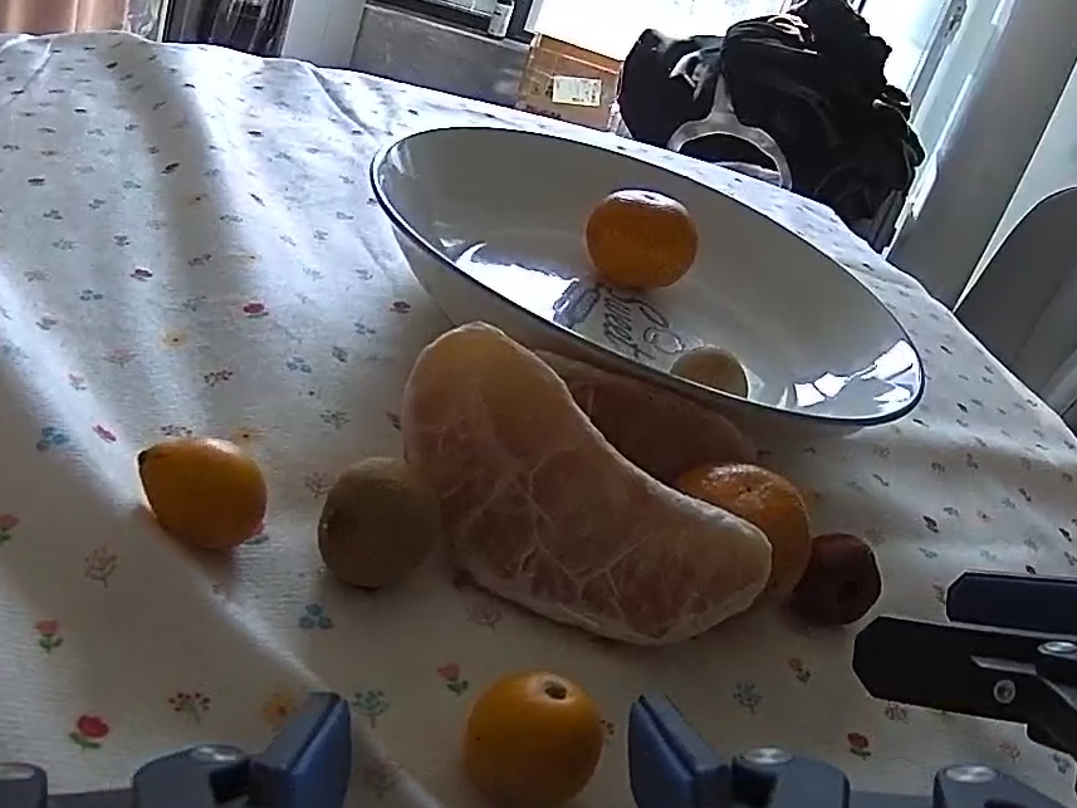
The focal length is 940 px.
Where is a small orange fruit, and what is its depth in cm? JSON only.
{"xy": [535, 729], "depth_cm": 16.5}
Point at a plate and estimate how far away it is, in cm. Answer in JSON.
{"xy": [486, 207], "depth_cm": 35.5}
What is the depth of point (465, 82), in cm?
268.4
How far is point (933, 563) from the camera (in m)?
0.286
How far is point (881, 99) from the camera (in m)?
1.190
